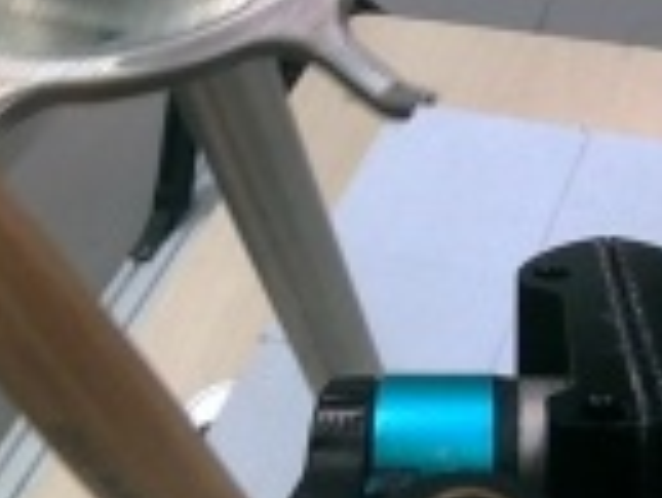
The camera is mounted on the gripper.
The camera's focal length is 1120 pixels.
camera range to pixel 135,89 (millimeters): 153
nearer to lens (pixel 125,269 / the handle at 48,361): handle at 48,361
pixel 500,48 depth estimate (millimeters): 761
